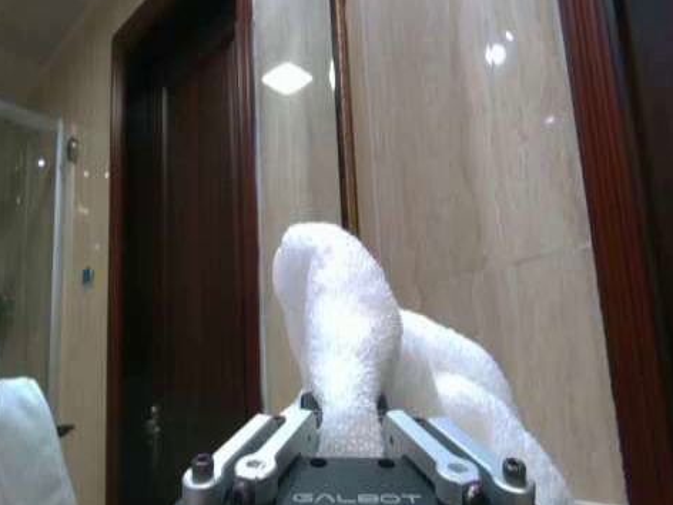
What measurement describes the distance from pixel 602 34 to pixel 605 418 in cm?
43.8

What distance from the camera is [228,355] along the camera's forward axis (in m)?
1.271

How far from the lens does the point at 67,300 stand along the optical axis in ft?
5.739

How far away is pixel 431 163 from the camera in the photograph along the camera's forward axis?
92.9 centimetres

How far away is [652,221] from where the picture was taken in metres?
0.733

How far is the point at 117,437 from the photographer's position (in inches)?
58.37

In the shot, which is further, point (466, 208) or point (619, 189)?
point (466, 208)

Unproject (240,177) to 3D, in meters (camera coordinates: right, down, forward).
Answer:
(-0.258, -0.151, 1.238)

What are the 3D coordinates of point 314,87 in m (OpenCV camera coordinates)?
(-0.055, -0.304, 1.144)

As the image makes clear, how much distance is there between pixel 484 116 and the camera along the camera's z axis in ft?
2.861

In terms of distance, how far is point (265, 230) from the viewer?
1184mm

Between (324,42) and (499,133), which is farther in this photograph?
(324,42)

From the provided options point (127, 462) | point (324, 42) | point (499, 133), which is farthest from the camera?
point (127, 462)

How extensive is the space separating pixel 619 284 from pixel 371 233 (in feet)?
1.496

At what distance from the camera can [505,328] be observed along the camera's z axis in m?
0.805

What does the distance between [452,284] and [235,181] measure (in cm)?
70.3

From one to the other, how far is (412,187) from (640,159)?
0.382 m

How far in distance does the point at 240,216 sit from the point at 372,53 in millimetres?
473

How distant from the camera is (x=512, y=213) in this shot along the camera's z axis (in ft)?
2.692

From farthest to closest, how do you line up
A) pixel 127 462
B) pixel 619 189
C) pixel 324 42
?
pixel 127 462 > pixel 324 42 > pixel 619 189

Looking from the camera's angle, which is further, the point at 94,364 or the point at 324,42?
the point at 94,364

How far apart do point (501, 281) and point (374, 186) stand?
1.023ft

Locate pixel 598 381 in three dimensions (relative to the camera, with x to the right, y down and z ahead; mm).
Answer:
(393, 146, 713)
